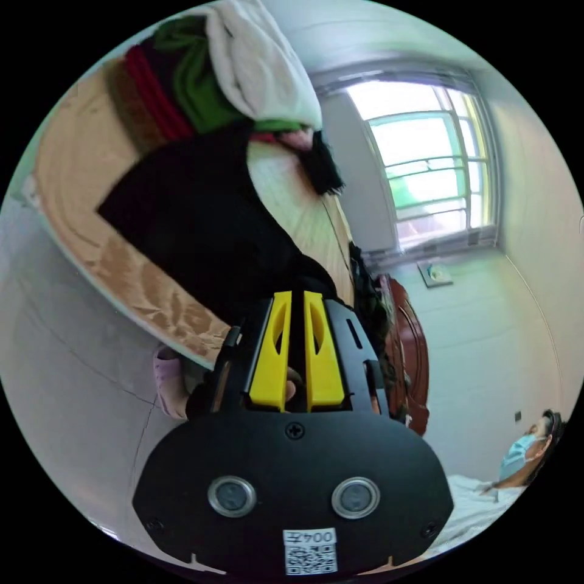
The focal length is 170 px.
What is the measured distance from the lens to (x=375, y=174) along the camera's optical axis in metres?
2.09

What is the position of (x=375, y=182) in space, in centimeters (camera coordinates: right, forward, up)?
(127.7, 217.4, 181.9)

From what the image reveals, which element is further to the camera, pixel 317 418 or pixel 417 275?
pixel 417 275

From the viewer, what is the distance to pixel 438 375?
1551mm

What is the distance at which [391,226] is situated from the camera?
8.688 feet

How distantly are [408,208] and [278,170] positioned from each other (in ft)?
9.95

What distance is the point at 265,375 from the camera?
7.0 cm

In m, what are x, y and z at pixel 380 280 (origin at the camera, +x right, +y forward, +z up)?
(1.530, 2.836, 0.320)

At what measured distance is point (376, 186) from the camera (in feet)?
7.28

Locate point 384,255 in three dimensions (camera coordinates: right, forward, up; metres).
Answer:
(1.746, 3.033, 0.834)

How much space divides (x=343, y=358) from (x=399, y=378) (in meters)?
2.13

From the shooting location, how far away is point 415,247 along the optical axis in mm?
2731

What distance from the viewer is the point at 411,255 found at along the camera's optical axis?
2864mm

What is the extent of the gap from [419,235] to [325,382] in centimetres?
377.7

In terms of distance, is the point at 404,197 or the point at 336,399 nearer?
the point at 336,399

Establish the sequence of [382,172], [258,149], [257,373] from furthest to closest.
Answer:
[382,172] → [258,149] → [257,373]

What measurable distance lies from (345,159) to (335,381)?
2.99 m

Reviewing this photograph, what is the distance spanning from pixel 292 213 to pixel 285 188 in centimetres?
10.5

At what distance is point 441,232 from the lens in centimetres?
246.2

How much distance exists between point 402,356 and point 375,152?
2.86 meters

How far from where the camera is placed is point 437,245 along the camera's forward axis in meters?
2.53

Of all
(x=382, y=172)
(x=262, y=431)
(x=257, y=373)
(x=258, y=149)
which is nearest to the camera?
(x=262, y=431)

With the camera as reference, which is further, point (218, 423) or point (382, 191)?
point (382, 191)
